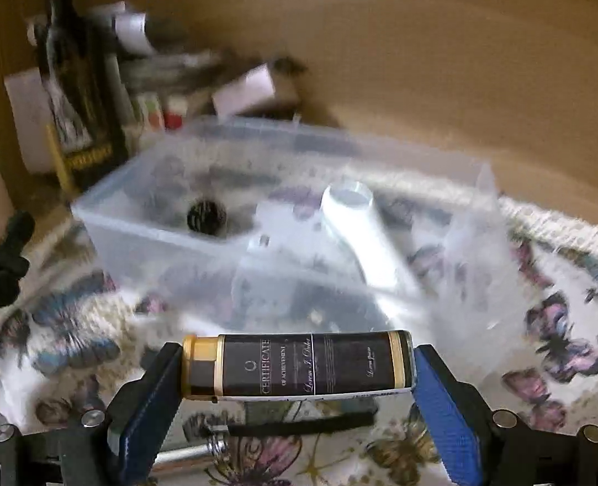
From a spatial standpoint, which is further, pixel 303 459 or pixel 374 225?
pixel 374 225

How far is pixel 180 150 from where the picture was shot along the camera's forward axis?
27.8 centimetres

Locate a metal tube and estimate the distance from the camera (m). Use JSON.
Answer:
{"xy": [184, 455], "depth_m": 0.135}

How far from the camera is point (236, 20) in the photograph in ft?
1.136

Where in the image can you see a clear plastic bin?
[129, 223]

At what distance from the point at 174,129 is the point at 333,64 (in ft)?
0.624

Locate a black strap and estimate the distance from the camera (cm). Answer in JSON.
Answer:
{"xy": [306, 424], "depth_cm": 15.9}

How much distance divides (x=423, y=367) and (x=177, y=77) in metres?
0.328

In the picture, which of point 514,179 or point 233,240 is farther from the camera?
point 514,179

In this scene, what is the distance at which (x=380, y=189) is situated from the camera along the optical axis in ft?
1.025

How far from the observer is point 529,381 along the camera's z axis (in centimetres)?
16.6

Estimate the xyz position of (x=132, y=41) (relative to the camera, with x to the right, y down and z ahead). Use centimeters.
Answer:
(-17.1, -21.3, 28.0)

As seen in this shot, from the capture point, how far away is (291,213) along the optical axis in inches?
11.85

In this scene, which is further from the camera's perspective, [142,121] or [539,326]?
[142,121]

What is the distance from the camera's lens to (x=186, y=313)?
21.3 centimetres

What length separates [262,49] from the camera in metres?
0.363

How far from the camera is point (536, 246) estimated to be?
264mm

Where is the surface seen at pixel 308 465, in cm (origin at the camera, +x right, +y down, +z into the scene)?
(0.5, 10.9, 14.1)

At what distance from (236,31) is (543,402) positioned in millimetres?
469

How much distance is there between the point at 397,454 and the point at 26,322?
272 mm

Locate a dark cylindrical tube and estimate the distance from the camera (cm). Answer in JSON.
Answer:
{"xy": [297, 366], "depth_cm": 10.4}
